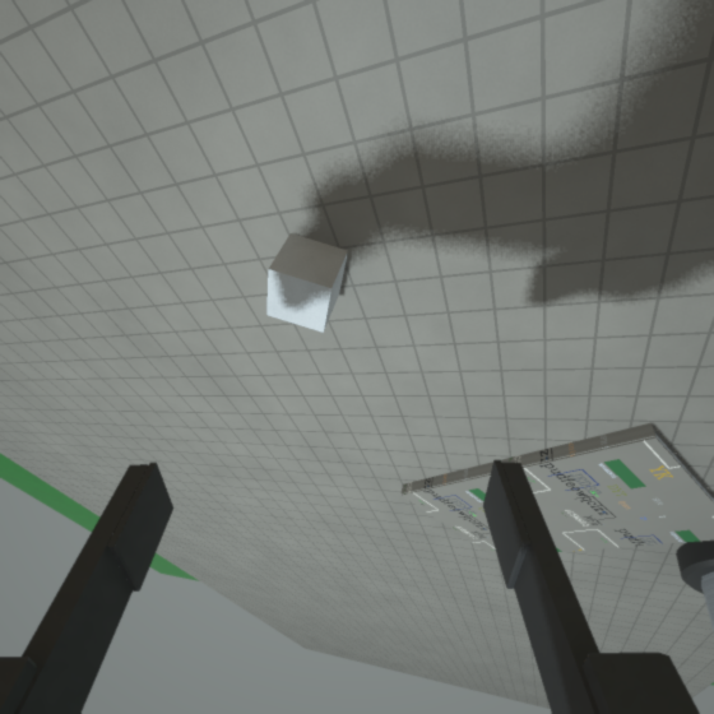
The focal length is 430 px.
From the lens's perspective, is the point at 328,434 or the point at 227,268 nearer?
the point at 227,268

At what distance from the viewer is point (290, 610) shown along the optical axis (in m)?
0.946

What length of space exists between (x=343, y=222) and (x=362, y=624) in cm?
89.7

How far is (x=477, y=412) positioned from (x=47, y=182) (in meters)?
0.279

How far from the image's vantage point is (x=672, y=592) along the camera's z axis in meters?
0.417

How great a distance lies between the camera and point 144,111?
0.187 meters

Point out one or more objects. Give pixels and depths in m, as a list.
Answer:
- book [587, 494]: 0.307 m
- block [305, 282]: 0.197 m

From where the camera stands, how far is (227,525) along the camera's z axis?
1.971ft

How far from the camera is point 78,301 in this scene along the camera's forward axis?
300mm

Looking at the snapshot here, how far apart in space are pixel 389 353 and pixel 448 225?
93 millimetres

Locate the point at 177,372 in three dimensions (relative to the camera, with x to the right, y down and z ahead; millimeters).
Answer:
(-139, 12, 337)

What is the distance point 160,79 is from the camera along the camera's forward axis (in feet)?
0.576

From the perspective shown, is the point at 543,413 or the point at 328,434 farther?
the point at 328,434

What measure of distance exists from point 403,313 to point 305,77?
118 mm

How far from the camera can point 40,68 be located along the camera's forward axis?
0.184m

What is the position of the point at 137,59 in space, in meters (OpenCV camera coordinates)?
(-0.087, -0.118, 0.172)

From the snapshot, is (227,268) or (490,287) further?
(227,268)

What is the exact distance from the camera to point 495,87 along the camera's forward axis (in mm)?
150
